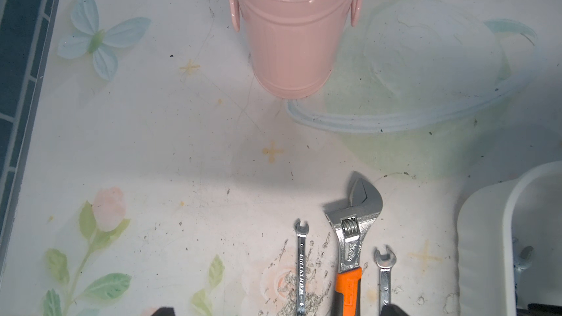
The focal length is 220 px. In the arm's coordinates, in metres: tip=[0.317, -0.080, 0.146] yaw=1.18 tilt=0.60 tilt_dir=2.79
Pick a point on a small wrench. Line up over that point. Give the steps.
Small wrench: pixel (300, 229)
Going straight down, the gripper lands at: (280, 252)
Offset right in the image: about 0.020 m
Offset up in the image: about 0.022 m
Image right, in the arm's axes = (cos(yaw), sin(yaw)) = (cos(1.18), sin(1.18)) = (0.381, 0.925)
Image up, in the arm's axes = (-sin(yaw), cos(yaw)) = (-0.925, 0.381)
Move = offset right * image right + offset up * image up = 0.020 * (0.381, 0.925) + 0.022 * (-0.925, 0.381) = (-0.013, 0.027) m
Target = tip + move = (0.317, -0.080) + (-0.013, 0.027) = (0.304, -0.053) m
Distance to move = sqrt((-0.013)^2 + 0.027^2) = 0.030 m
Lined up before moving (within 0.02 m)? 0.030 >= 0.02, so no
